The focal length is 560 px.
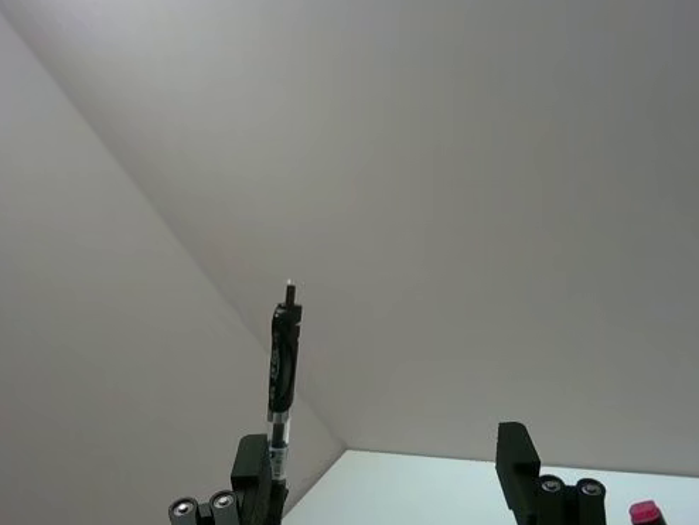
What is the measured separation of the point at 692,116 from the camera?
28.8 centimetres

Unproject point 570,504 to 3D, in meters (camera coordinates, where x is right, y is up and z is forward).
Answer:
(0.060, -0.066, 0.146)

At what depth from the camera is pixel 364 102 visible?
45.3 cm

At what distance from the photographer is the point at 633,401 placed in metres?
0.441

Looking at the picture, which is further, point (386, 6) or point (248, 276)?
point (248, 276)

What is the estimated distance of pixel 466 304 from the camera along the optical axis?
51.5 centimetres

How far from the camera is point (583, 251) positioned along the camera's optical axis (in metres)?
0.386

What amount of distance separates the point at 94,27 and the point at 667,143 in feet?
2.232

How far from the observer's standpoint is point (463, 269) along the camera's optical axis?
489mm

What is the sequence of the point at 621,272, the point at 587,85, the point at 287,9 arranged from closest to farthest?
the point at 587,85 → the point at 621,272 → the point at 287,9

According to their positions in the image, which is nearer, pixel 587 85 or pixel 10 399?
pixel 587 85

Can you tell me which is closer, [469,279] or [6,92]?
[469,279]

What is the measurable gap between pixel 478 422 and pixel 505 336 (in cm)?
17.5

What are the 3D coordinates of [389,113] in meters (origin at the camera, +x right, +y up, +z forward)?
(0.032, 0.117, 0.441)

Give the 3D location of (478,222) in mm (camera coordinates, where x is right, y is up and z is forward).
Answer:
(103, 31, 441)

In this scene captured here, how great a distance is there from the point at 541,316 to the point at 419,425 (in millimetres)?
349

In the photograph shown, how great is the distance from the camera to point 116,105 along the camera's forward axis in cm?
80.1

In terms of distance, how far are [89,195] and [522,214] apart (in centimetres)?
82.7

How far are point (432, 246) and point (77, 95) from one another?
2.229ft

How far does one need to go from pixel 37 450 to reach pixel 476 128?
84.8 cm

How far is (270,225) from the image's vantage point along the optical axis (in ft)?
2.301

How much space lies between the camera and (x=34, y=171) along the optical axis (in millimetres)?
953

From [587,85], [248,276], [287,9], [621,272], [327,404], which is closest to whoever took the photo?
[587,85]
